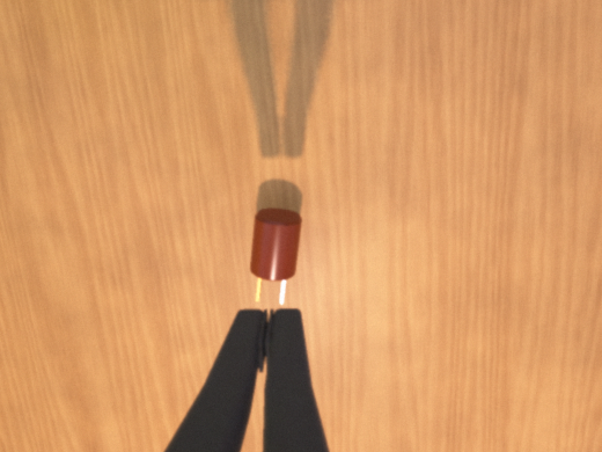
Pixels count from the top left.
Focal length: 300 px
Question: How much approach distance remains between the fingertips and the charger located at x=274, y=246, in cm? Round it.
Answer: 5 centimeters.

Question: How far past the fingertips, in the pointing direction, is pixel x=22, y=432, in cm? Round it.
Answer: 8 centimeters.

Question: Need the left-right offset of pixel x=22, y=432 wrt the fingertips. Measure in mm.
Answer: Left by 169 millimeters.

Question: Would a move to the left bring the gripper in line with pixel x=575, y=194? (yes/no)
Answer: No.

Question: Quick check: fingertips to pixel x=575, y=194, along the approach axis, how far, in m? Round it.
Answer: 0.07 meters.

